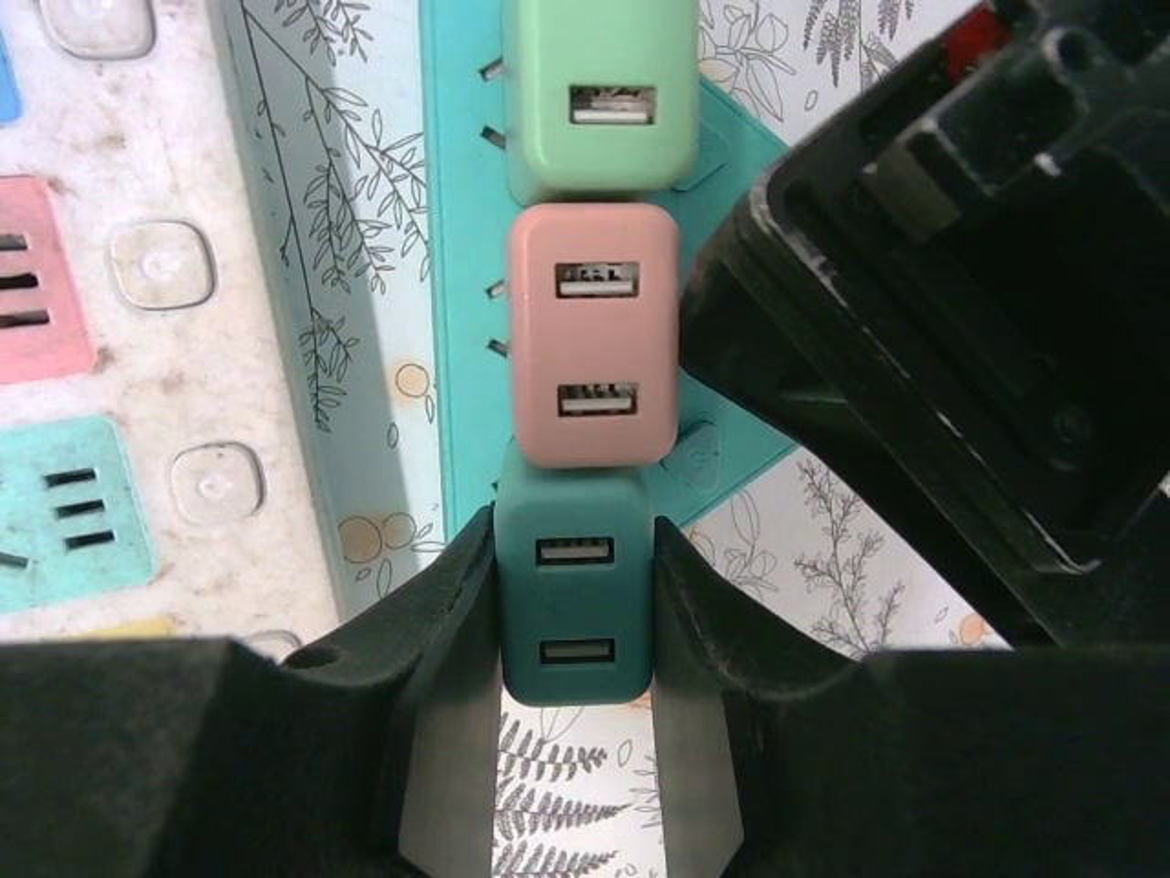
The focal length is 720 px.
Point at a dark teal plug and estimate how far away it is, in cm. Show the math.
Position in the image: (571, 622)
Endpoints: (574, 471), (574, 705)
Size in pixels = 705 − 471 = 234 px
True size ≈ 4.0 cm
Distance from the camera = focal length × true size / size in pixels = 720 × 4.0 / 234 = 12.3 cm
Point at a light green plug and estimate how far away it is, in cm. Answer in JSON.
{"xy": [589, 92], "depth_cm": 10.2}
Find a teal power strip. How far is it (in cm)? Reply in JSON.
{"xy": [457, 275], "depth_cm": 14.4}
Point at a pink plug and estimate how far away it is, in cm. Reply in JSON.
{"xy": [595, 330], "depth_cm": 10.9}
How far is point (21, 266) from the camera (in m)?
0.122
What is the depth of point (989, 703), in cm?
3.3
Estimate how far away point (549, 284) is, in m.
0.107
